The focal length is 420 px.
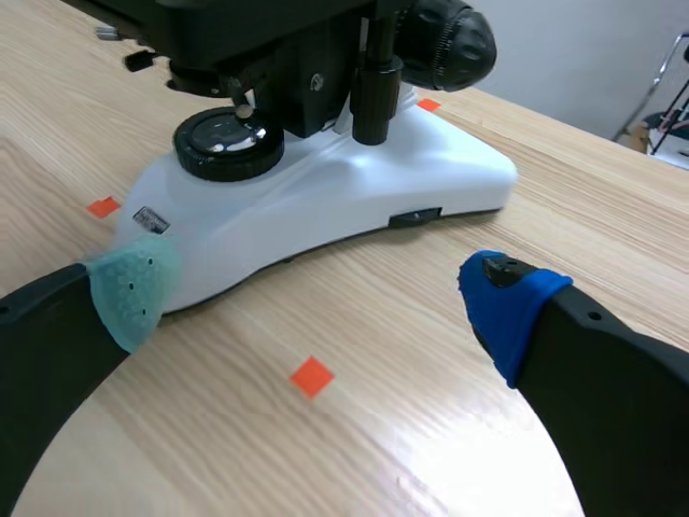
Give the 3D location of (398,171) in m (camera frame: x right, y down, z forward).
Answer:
(0.033, -0.059, 0.295)

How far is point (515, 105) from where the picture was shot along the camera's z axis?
0.471m

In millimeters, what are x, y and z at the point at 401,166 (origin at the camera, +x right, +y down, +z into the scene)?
(35, -63, 297)

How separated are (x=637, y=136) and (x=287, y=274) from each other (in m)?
1.048

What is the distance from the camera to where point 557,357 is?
0.088m

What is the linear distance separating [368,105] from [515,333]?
17.0cm

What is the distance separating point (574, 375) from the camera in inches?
3.27

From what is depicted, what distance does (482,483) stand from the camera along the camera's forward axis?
0.692 ft

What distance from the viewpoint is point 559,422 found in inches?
3.49

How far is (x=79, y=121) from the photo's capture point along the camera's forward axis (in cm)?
39.7

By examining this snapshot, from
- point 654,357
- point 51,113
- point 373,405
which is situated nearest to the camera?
point 654,357

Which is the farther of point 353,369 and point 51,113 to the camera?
point 51,113

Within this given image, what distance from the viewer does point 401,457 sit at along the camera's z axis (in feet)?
0.712

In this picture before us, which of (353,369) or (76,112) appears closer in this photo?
(353,369)

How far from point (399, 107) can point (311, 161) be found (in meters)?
0.102

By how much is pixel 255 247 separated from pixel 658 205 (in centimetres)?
35.1

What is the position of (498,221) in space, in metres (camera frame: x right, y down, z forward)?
(0.120, -0.028, 0.342)

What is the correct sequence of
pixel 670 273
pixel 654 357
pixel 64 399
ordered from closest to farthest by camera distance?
pixel 654 357
pixel 64 399
pixel 670 273

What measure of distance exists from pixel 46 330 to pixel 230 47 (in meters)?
0.101

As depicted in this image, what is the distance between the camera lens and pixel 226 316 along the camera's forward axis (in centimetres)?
26.5

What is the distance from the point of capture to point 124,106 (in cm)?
42.0

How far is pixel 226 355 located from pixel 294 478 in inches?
3.14
